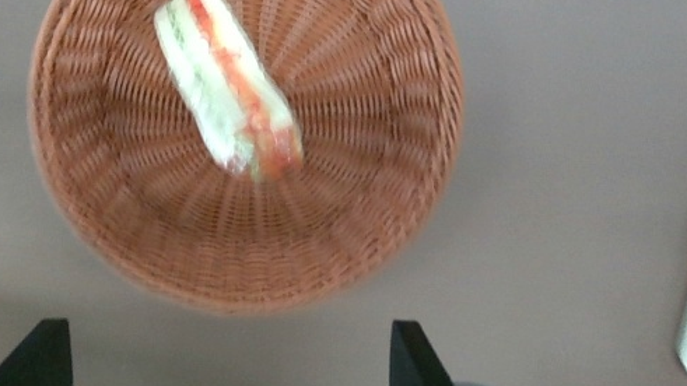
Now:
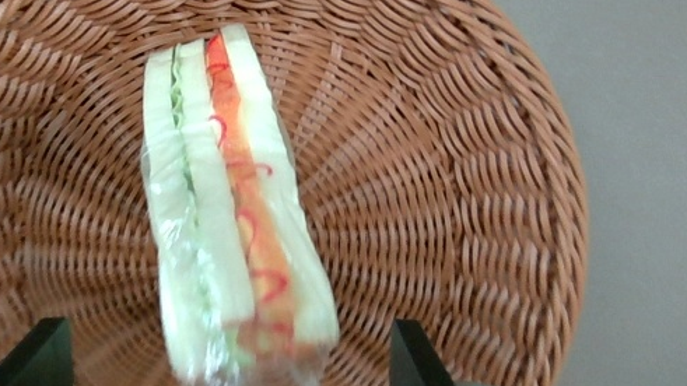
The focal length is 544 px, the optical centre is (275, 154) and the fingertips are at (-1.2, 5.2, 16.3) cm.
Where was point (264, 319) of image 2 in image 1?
[255, 127]
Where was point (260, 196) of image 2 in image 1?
[237, 70]
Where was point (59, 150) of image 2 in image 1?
[121, 92]
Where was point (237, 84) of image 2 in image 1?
[209, 14]
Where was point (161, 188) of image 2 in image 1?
[185, 83]
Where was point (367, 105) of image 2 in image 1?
out of view
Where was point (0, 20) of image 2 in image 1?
[64, 23]
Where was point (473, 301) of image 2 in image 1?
[406, 101]
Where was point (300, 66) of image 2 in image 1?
out of view
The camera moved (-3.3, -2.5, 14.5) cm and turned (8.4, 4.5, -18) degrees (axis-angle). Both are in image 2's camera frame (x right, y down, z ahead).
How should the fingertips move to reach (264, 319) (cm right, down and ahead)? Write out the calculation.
Match in image 1: (255, 127)
Lens distortion: small
With the camera's turn undone = (255, 127) rotated by (-8.4, -4.5, 18) degrees = (209, 194)
Shift in y = 194 - 319 = -125 px
Pixels from centre = 194 - 154 = 40 px
Depth = (focal length · move down - pixels from centre · move ahead) / shift = (544 · (-2.5) - 40 · 14.5) / (-125) = (-1360 - 580) / (-125) = -1940 / (-125) = 15.5 cm
Right of the camera = (x - centre x) · depth / focal length = (264 - 275) · 15.5 / 544 = -0.3 cm
Down from the camera = (y - centre y) · depth / focal length = (319 - 154) · 15.5 / 544 = 4.7 cm
From the fingertips = (right, down, depth) - fingertips = (-0.3, 4.7, 15.5) - (-1.2, 5.2, 16.3) = (0.9, -0.5, -0.8) cm
Between the fingers? yes
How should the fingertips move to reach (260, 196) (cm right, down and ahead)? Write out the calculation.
Match in image 1: (237, 70)
Lens distortion: small
With the camera's turn undone = (237, 70) rotated by (-8.4, -4.5, 18) degrees = (211, 135)
Shift in y = 135 - 196 = -61 px
Pixels from centre = 135 - 154 = -19 px
Depth = (focal length · move down - pixels from centre · move ahead) / shift = (544 · (-2.5) - (-19) · 14.5) / (-61) = (-1360 - (-275.5)) / (-61) = -1084.5 / (-61) = 17.8 cm
Right of the camera = (x - centre x) · depth / focal length = (260 - 275) · 17.8 / 544 = -0.5 cm
Down from the camera = (y - centre y) · depth / focal length = (196 - 154) · 17.8 / 544 = 1.4 cm
From the fingertips = (right, down, depth) - fingertips = (-0.5, 1.4, 17.8) - (-1.2, 5.2, 16.3) = (0.7, -3.8, 1.5) cm
Between the fingers? no
